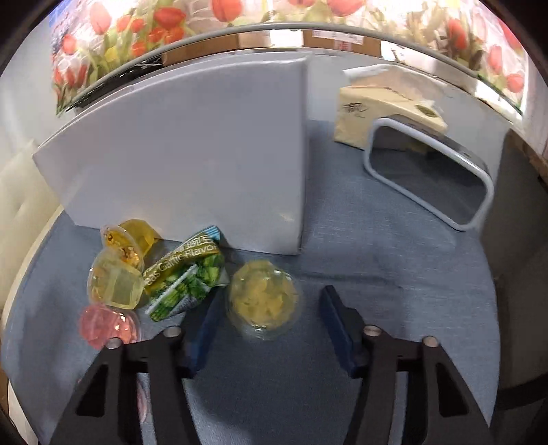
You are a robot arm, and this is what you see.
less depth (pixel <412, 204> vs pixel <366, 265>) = pixel <366, 265>
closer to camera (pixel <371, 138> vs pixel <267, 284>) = pixel <267, 284>
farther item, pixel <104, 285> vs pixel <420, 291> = pixel <420, 291>
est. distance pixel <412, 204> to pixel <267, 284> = 16.3 centimetres
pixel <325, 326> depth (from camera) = 11.5 centimetres
